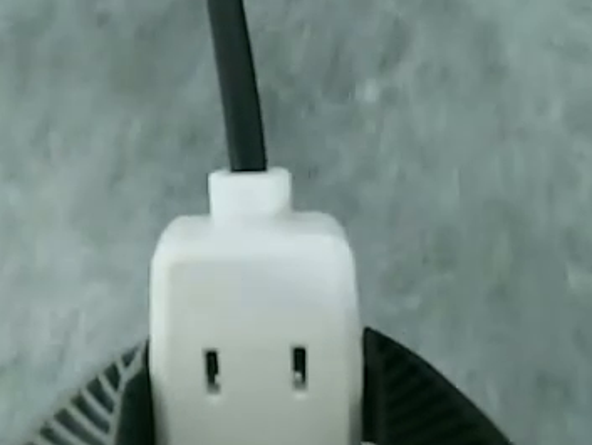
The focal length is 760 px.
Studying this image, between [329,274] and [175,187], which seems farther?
[175,187]

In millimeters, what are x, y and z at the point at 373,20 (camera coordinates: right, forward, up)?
(18, 177, 47)

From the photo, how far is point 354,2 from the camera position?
17.7 cm

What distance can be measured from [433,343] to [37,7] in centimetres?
13.0

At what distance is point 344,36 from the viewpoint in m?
0.179

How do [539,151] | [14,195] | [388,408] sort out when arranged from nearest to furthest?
[388,408]
[539,151]
[14,195]

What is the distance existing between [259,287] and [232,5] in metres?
0.047

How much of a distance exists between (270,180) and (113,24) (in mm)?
93

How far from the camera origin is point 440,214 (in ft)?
0.601

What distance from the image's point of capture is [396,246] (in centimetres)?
18.6

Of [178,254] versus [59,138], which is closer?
[178,254]

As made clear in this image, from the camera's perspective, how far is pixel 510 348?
0.611 ft

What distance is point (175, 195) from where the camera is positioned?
0.193 meters

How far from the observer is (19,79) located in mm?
194

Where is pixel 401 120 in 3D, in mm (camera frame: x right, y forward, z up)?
(25, 180, 24)

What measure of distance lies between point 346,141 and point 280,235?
7.6 cm

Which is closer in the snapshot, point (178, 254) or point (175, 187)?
point (178, 254)

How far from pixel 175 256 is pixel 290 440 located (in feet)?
0.107

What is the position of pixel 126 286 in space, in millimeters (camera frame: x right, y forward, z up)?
(-45, 199, -17)

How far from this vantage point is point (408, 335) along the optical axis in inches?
7.48

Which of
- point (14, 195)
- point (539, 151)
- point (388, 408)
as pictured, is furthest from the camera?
point (14, 195)

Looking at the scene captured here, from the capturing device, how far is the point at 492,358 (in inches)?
7.38

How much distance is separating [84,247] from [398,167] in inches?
3.34
